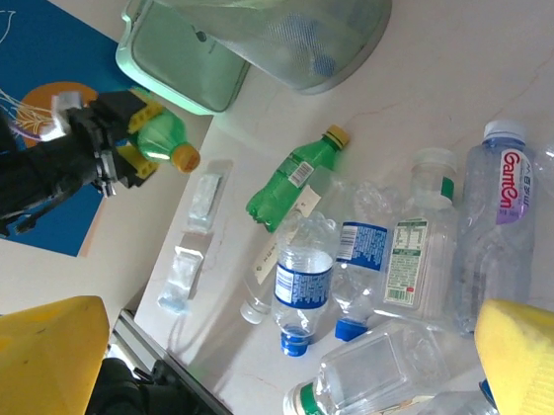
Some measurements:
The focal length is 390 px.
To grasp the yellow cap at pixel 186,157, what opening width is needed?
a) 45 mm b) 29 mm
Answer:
b
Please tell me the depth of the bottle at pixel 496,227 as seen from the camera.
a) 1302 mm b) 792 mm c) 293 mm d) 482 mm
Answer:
c
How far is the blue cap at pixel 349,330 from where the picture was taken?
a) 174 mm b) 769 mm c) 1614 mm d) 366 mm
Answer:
d
